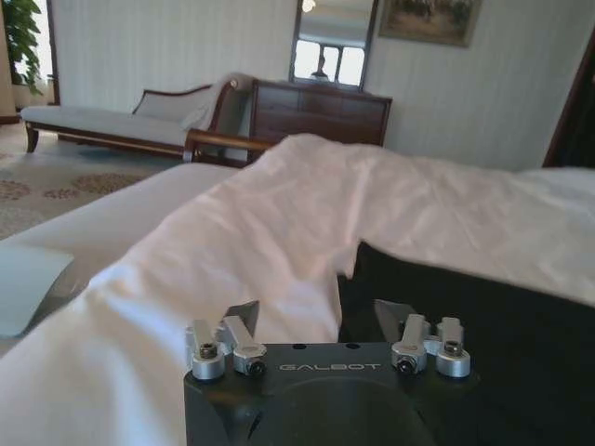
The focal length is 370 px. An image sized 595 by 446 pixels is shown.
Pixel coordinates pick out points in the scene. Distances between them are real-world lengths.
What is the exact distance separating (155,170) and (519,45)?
3.36 metres

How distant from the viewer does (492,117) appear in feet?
11.13

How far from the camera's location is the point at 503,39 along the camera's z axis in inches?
125.25

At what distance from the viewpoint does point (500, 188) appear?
1.14 meters

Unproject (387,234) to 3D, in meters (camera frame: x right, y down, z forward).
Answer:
(0.141, 0.011, 0.589)

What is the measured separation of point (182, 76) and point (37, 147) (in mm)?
1504

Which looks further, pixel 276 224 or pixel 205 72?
pixel 205 72

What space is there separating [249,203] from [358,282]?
25.5 cm

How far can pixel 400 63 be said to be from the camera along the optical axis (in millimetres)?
3336

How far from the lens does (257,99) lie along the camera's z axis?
310.5 centimetres

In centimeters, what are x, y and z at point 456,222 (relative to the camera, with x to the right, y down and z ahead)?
(29.7, -1.0, 69.0)

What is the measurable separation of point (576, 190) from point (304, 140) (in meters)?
0.99

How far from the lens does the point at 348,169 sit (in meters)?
1.11

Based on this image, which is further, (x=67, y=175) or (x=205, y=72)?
(x=205, y=72)

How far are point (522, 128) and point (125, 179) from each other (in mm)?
3526

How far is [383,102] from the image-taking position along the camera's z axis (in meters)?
3.00

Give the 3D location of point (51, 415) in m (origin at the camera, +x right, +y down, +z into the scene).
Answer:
(-0.147, 0.112, 0.216)

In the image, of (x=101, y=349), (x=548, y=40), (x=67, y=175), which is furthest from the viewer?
(x=548, y=40)

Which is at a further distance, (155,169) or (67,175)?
(155,169)

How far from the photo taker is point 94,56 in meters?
3.61

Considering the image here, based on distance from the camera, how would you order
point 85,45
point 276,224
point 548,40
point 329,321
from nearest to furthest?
point 329,321, point 276,224, point 548,40, point 85,45

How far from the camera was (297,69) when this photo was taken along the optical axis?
3420 mm

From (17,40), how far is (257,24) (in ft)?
9.28
